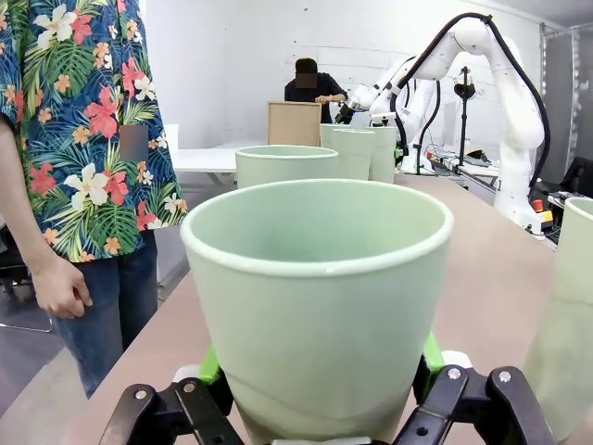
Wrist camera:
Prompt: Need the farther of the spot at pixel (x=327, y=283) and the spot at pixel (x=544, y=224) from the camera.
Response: the spot at pixel (x=544, y=224)

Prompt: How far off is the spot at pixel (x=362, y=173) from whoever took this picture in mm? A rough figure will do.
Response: 685 millimetres

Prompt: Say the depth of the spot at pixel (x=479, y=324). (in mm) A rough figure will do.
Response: 306 millimetres

